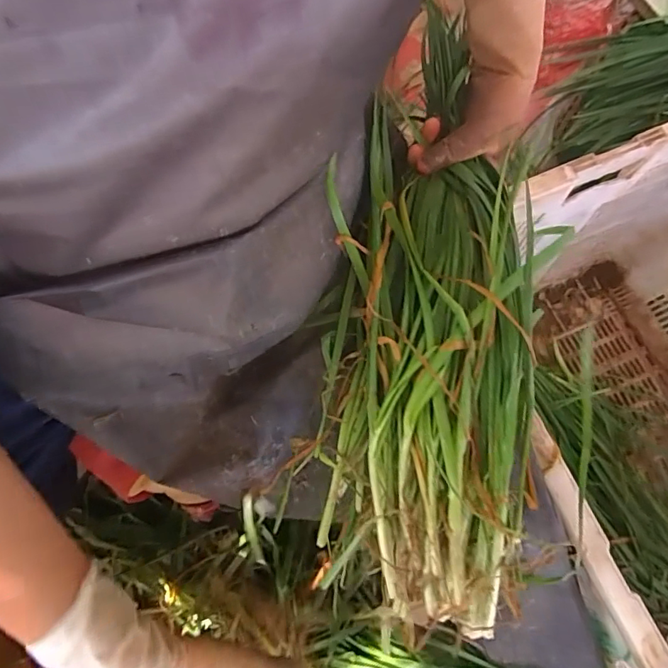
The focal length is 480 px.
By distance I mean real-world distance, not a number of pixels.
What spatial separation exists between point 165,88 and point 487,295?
24.8cm

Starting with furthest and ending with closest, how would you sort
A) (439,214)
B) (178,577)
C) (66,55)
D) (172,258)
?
1. (178,577)
2. (439,214)
3. (172,258)
4. (66,55)

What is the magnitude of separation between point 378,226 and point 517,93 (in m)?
0.161

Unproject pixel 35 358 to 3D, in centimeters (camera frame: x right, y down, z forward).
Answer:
(-20.7, 1.7, 33.1)

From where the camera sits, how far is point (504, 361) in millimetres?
352

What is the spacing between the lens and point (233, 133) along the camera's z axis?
0.739 ft

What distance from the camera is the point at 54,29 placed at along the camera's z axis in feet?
0.533

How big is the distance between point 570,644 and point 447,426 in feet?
0.939

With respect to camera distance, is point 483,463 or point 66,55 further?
point 483,463

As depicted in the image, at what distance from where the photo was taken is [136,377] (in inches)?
15.33

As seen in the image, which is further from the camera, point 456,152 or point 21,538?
point 456,152

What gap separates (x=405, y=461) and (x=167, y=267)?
0.202m

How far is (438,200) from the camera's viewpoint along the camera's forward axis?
1.322 ft

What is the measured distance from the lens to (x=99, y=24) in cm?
16.9

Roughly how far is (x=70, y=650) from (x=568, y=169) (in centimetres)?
56.2

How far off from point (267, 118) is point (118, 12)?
0.076 meters

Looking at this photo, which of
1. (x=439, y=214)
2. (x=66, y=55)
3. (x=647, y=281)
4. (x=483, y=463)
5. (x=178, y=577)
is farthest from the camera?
(x=647, y=281)

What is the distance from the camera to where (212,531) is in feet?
2.029

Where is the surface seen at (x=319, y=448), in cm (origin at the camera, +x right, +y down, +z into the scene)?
(-1.2, 8.8, 37.4)

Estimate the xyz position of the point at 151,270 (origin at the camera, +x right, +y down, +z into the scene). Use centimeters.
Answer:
(-10.7, -3.7, 27.9)

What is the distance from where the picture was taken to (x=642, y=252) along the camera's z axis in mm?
772

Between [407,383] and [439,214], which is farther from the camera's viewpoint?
[439,214]

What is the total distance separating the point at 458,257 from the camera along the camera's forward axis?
14.87 inches
